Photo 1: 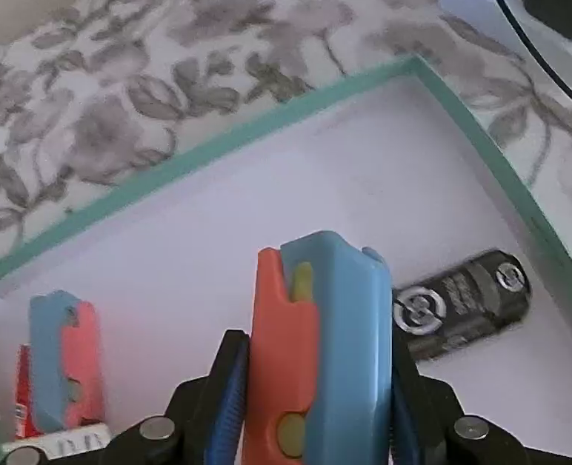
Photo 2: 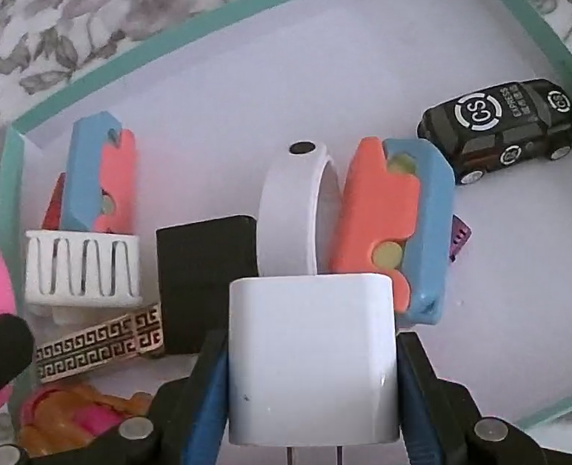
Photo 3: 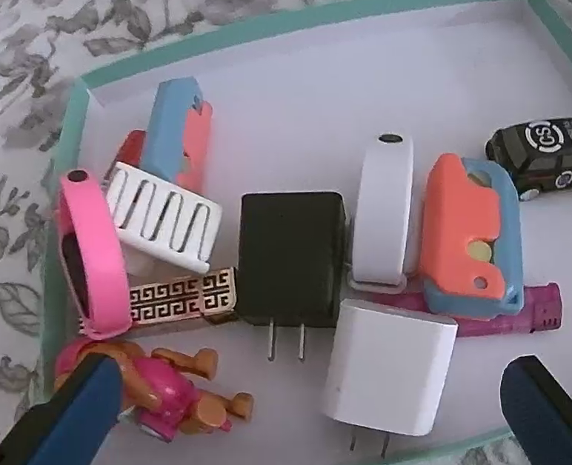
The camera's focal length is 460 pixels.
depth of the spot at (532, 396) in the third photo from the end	162mm
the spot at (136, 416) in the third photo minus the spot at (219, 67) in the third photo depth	-99mm
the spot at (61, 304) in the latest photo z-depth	197mm
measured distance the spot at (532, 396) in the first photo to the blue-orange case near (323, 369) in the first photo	124mm
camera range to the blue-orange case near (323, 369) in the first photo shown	93mm
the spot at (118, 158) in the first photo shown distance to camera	271mm
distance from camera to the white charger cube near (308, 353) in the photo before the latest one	102mm
